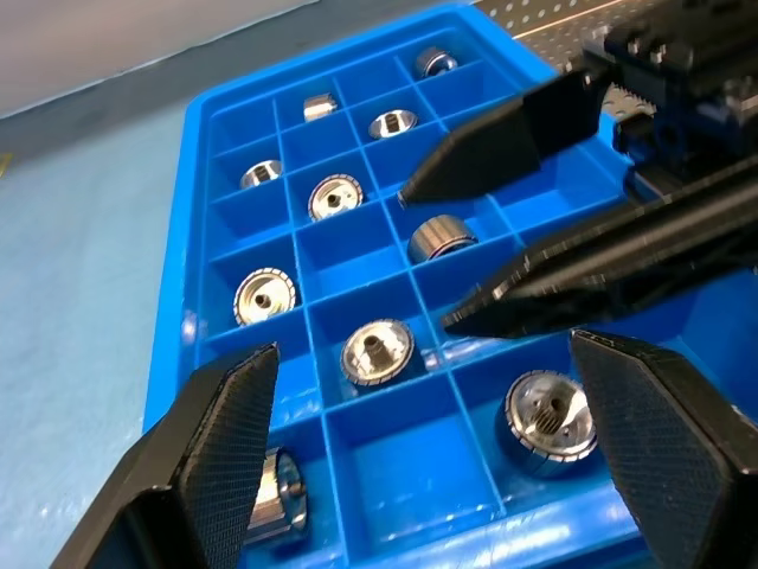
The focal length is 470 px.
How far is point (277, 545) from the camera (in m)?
0.18
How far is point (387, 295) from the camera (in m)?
0.22
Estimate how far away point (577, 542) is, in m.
0.12
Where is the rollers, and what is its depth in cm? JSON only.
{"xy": [377, 350], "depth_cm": 20.6}
